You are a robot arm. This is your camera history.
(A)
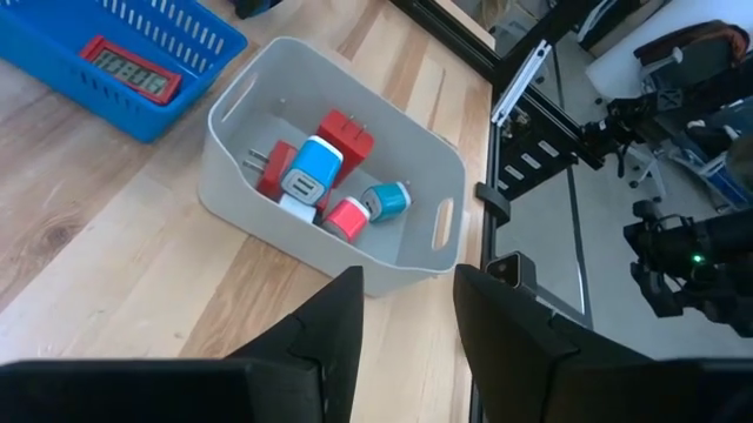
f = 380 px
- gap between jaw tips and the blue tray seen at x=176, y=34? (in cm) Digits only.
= 31.9
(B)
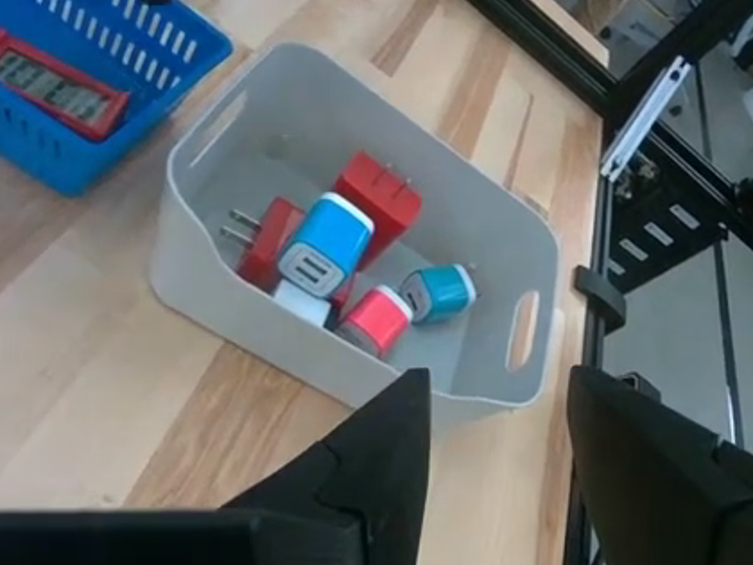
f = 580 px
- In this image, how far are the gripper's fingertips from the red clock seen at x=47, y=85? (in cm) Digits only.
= 29.9
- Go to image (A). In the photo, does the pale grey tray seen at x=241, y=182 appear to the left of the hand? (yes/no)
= yes
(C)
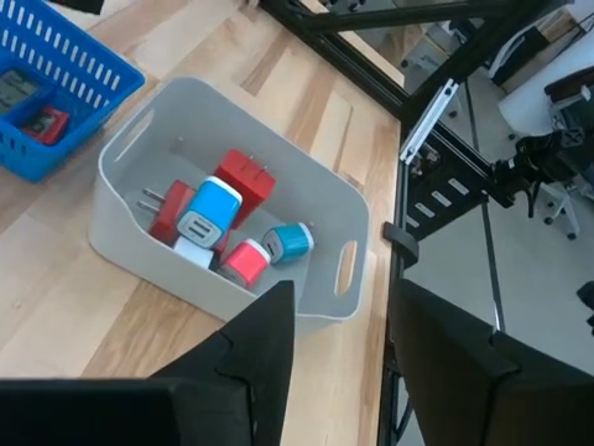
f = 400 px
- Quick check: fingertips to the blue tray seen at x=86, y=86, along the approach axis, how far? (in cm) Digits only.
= 24.7
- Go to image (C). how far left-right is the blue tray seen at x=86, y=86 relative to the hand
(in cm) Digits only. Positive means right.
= -19.5
